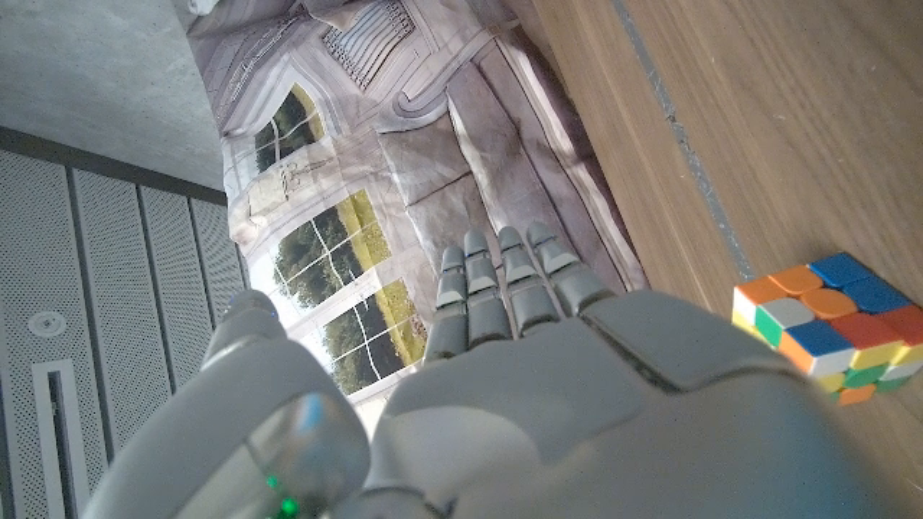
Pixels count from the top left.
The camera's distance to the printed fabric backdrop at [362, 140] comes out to 717 mm.
